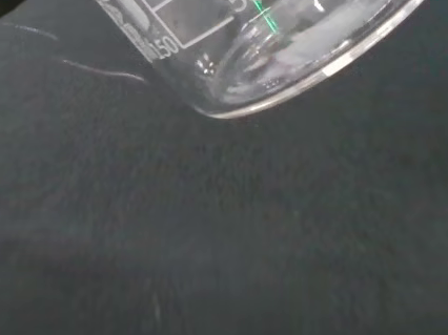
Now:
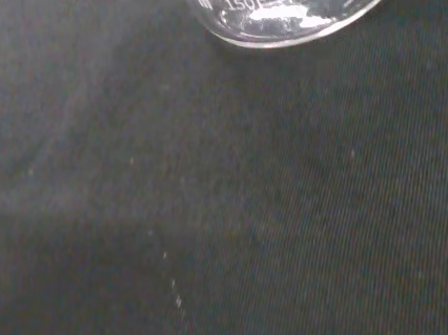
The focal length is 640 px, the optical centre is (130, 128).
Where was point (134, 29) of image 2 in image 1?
[137, 108]
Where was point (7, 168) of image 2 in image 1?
[24, 205]
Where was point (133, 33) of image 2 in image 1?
[136, 110]
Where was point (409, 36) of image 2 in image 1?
[344, 132]
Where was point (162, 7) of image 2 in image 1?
[161, 94]
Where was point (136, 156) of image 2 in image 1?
[133, 202]
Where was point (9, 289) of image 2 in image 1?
[21, 296]
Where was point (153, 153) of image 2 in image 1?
[147, 200]
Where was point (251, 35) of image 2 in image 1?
moved
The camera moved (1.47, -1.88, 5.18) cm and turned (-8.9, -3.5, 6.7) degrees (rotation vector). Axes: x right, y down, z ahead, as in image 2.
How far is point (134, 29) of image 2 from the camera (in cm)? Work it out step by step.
Match in image 1: (137, 108)
Lens distortion: small
Without the rotation = (137, 108) rotated by (8.9, 3.5, -6.7) degrees = (168, 4)
Parallax in x = 168 - 134 = 34 px
Pixels from centre = 168 - 130 = 38 px
Depth = (focal length · move right - pixels from centre · move ahead) / parallax = (640 · 1.47 - 38 · 5.18) / 34 = (940.8 - 196.84) / 34 = 743.96 / 34 = 21.9 cm
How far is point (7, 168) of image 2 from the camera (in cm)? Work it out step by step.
Match in image 1: (24, 205)
Lens distortion: small
Without the rotation = (24, 205) rotated by (8.9, 3.5, -6.7) degrees = (68, 115)
Parallax in x = 68 - 7 = 61 px
Pixels from centre = 68 - 130 = -62 px
Depth = (focal length · move right - pixels from centre · move ahead) / parallax = (640 · 1.47 - (-62) · 5.18) / 61 = (940.8 - (-321.16)) / 61 = 1261.96 / 61 = 20.7 cm
